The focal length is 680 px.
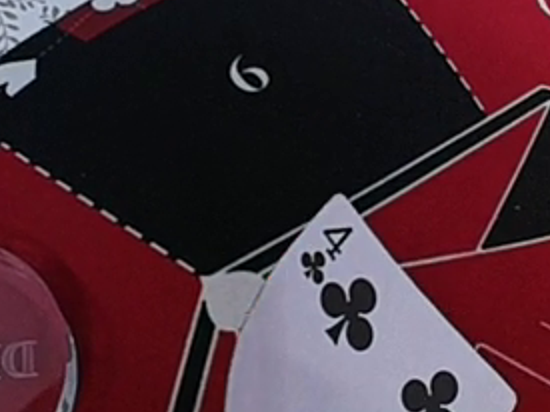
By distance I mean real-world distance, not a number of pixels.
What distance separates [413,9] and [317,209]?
83mm

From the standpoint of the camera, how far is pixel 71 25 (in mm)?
195

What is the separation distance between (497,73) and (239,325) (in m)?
0.108

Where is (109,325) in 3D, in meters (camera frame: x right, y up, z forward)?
(-0.036, -0.026, 0.144)

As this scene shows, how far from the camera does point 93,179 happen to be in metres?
0.165

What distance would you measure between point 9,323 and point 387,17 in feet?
0.460

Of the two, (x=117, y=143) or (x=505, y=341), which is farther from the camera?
(x=117, y=143)

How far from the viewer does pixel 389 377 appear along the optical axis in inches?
5.37

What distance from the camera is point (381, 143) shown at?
6.91 inches

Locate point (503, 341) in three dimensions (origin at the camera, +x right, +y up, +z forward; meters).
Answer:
(0.052, -0.030, 0.146)

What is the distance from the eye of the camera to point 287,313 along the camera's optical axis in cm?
14.3

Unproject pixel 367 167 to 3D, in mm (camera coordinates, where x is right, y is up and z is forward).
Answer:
(23, 10, 171)

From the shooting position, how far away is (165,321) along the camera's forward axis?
0.478 ft

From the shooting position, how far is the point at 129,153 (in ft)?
0.556

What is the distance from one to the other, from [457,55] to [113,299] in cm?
12.1

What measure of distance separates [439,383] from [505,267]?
3.6 centimetres

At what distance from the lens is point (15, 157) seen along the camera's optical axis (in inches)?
6.58

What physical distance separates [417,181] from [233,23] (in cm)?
7.4

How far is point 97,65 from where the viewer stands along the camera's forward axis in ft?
0.609

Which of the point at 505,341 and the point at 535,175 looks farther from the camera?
the point at 535,175
